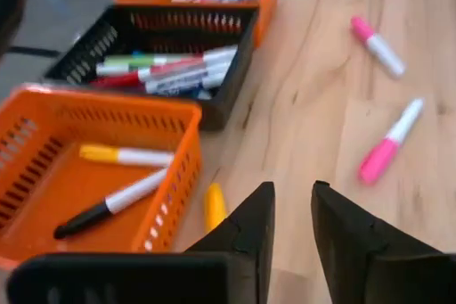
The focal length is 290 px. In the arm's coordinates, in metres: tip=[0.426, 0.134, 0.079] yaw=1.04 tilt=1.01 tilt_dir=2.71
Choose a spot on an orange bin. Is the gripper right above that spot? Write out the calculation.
Orange bin: pixel (35, 162)
Going straight down, the gripper lands at: (309, 262)
Error right in the picture ≈ -0.205 m
Error up in the picture ≈ 0.075 m
Picture right, in the arm's axes = (cos(yaw), sin(yaw)) = (cos(1.04), sin(1.04)) = (0.506, 0.862)
Picture up, in the arm's axes = (-sin(yaw), cos(yaw)) = (-0.862, 0.506)
Move = error right × picture right + error up × picture up = -0.205 × (0.506, 0.862) + 0.075 × (-0.862, 0.506) = (-0.168, -0.139) m
New position = tip + move = (0.426, 0.134) + (-0.168, -0.139) = (0.258, -0.005) m
Distance to move = √((-0.168)² + (-0.139)²) = 0.218 m
Lined up (within 0.02 m)? 0.218 ≥ 0.02, so no
